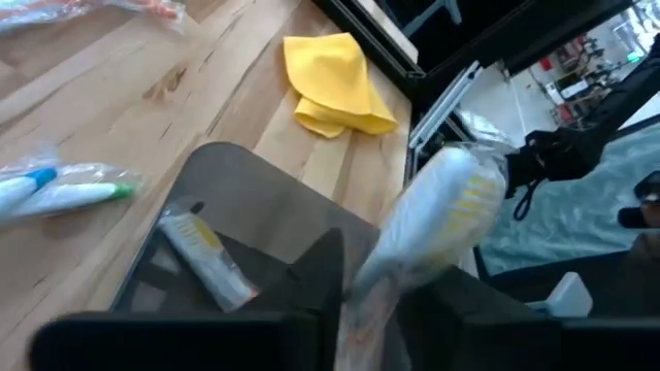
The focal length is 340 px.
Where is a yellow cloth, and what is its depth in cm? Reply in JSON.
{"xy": [340, 103], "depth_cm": 36.2}
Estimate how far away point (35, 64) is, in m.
0.20
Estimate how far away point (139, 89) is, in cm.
23.9
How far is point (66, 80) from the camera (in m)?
0.21
